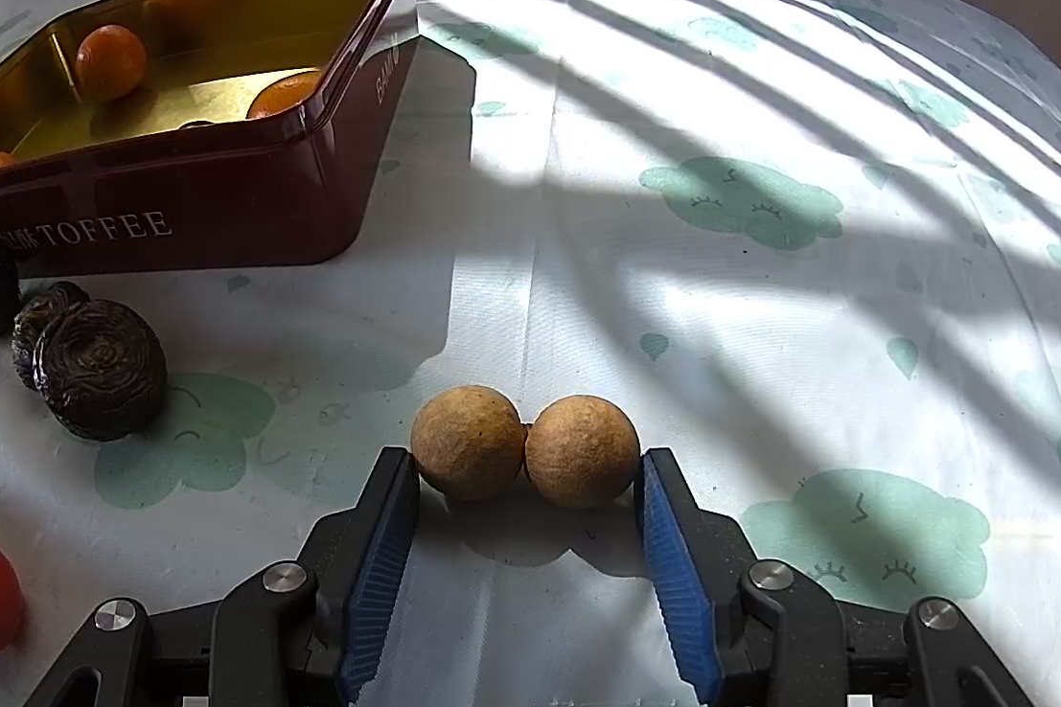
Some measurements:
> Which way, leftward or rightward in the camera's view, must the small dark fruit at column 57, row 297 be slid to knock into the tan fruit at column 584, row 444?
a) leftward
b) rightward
b) rightward
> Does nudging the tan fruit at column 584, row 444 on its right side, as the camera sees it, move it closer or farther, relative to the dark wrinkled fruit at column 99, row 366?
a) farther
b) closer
b) closer
